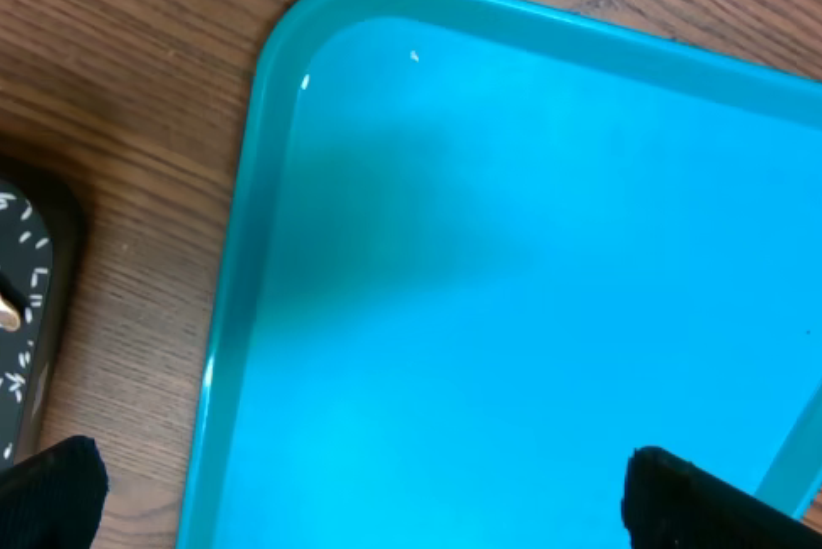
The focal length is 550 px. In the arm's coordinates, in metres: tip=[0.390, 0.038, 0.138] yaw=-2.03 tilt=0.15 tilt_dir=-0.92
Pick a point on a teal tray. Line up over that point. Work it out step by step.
Teal tray: pixel (564, 262)
Where the gripper would land: (342, 246)
Gap right in the image ≈ 0.097 m
Gap up in the image ≈ -0.008 m
Image right, in the arm's axes = (cos(yaw), sin(yaw)) = (cos(-2.03), sin(-2.03)) = (-0.443, -0.896)
Image up, in the arm's axes = (-sin(yaw), cos(yaw)) = (0.896, -0.443)
Move = gap right * image right + gap up * image up = 0.097 * (-0.443, -0.896) + (-0.008) * (0.896, -0.443) = (-0.050, -0.083) m
Goal = tip + move = (0.390, 0.038) + (-0.050, -0.083) = (0.340, -0.045) m
Length of the move = sqrt((-0.050)^2 + (-0.083)^2) = 0.097 m
Lined up already (within 0.02 m)? 0.097 >= 0.02, so no
